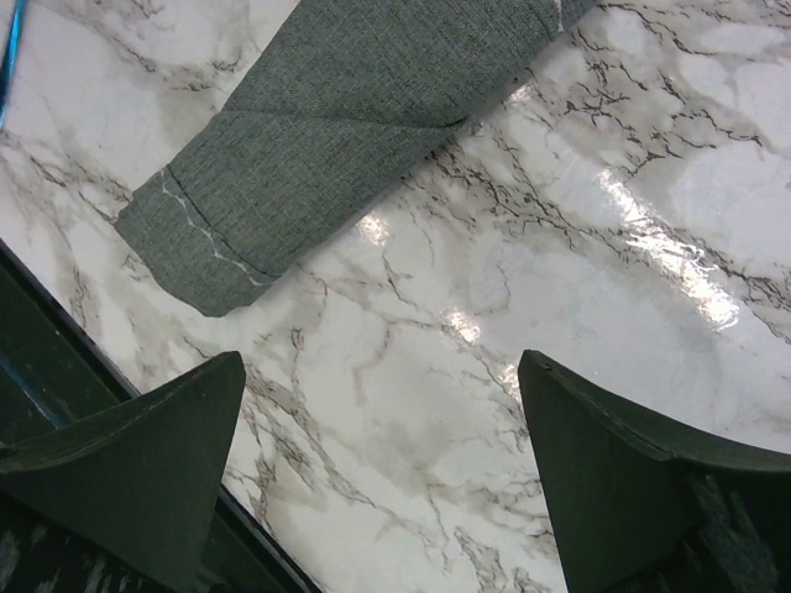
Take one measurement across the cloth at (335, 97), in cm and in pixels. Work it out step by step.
Physical size ≈ 8.8 cm
Opposite edges: (277, 34), (403, 171)
Size in the image = sqrt((403 - 277)^2 + (171 - 34)^2) = 186 px
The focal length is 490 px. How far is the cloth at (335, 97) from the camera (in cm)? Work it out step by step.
Depth = focal length * physical size / size in the image = 490 * 8.8 / 186 = 23.2 cm
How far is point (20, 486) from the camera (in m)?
0.06
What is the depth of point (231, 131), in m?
0.24
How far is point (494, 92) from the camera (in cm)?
20.7
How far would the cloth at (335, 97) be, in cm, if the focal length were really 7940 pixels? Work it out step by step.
Depth = focal length * physical size / size in the image = 7940 * 8.8 / 186 = 375.7 cm
